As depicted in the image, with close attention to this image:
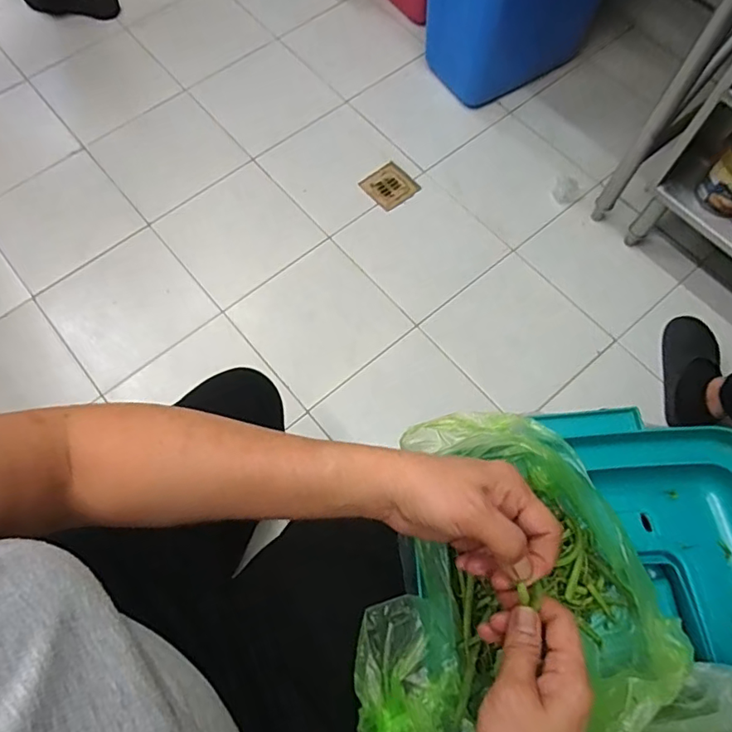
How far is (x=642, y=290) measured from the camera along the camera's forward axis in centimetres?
121.1

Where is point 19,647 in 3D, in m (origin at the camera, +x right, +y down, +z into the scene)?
(-0.129, 0.104, 0.196)

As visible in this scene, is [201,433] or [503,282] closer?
[201,433]

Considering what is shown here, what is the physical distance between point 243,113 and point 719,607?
1.484 m

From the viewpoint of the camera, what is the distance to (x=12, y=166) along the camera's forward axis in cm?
138.7

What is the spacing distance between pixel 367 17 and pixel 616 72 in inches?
28.37

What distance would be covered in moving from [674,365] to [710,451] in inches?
29.06

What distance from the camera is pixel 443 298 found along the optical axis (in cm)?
120.5

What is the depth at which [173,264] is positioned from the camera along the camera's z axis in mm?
1223

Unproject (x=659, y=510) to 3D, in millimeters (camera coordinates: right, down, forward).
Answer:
(265, 130, 483)

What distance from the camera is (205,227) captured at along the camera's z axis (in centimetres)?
126.1

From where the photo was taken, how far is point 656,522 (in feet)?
1.573

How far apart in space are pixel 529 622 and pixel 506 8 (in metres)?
1.344

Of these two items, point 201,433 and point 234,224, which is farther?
point 234,224

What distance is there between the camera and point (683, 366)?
43.55 inches

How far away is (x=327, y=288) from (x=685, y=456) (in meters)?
0.862

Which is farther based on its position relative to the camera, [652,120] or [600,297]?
[600,297]

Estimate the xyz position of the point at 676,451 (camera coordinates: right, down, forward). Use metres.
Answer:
(0.276, 0.076, 0.476)

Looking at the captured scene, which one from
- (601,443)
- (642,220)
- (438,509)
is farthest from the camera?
(642,220)

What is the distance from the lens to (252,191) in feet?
4.283

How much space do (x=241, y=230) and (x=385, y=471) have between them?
1048 mm

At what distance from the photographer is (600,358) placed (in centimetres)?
114.9

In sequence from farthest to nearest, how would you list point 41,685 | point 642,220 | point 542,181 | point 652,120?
point 542,181 > point 642,220 > point 652,120 > point 41,685
